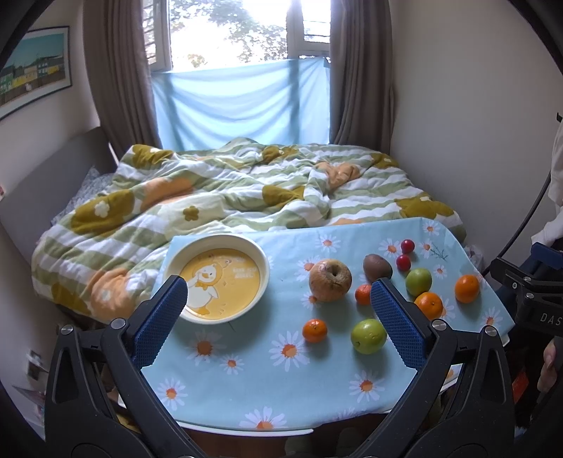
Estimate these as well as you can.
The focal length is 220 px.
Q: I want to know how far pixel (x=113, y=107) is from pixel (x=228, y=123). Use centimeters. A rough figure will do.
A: 91
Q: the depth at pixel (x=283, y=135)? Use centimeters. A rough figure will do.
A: 158
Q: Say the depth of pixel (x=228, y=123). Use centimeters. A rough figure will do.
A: 148
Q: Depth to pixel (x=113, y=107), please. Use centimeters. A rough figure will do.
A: 104
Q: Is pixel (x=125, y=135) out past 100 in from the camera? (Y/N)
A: N
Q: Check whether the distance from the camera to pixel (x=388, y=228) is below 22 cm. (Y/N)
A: N
